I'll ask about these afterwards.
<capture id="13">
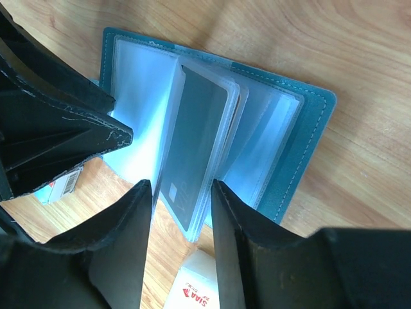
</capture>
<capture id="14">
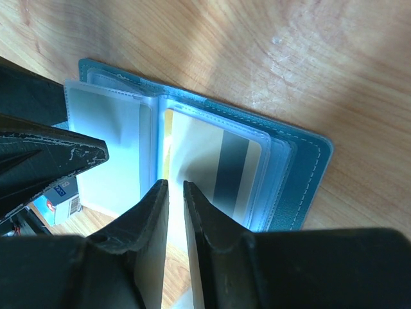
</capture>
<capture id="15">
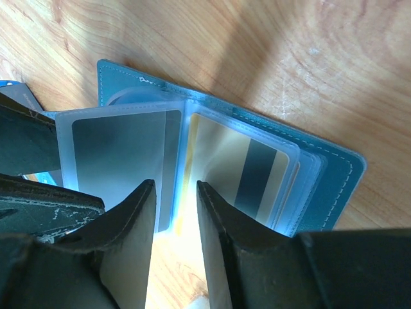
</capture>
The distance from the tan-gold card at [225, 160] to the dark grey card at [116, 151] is 5.3 centimeters.
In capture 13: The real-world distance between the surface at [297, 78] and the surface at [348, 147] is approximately 4.6 centimeters.
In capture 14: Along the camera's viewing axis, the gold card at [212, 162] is 13.5 centimeters out.
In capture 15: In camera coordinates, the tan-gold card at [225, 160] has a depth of 13.7 centimeters.
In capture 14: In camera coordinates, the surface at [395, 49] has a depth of 8.9 centimeters.
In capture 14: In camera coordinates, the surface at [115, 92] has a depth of 14.6 centimeters.
